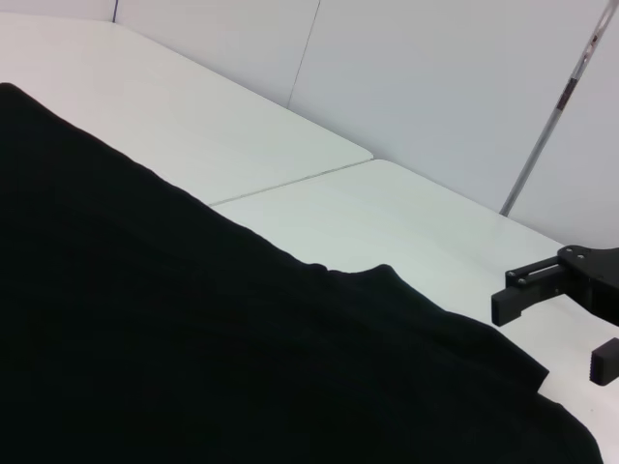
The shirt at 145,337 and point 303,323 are 11.7 centimetres apart.
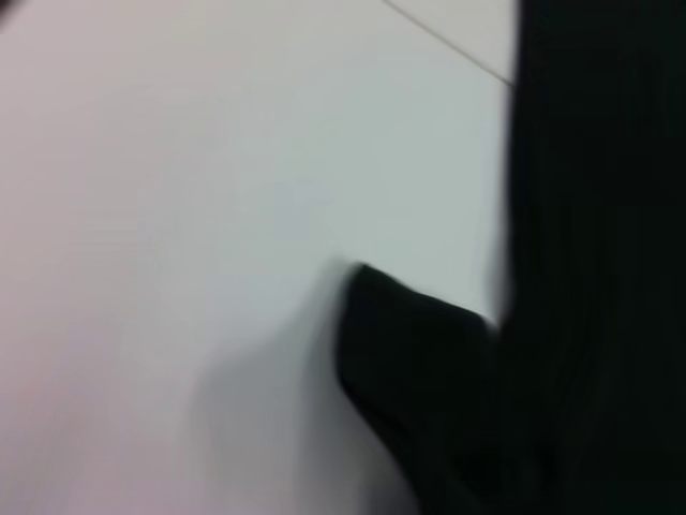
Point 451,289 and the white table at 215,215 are 11.0 centimetres apart.
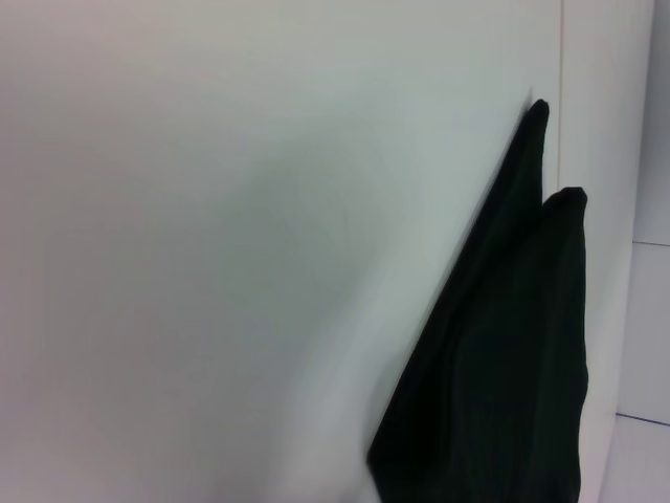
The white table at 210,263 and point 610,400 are 104.6 centimetres apart.
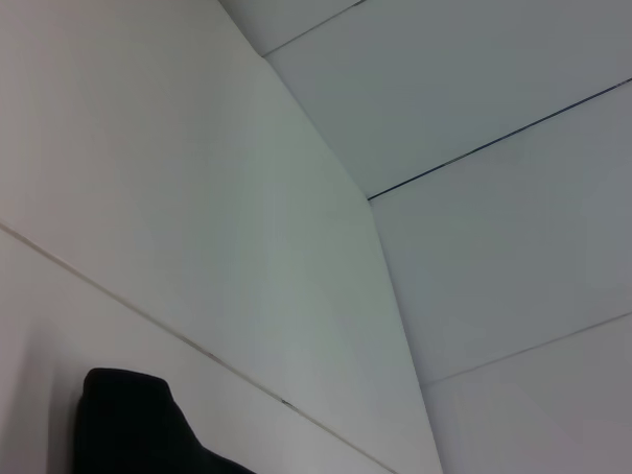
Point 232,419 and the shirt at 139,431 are 15.7 centimetres apart.
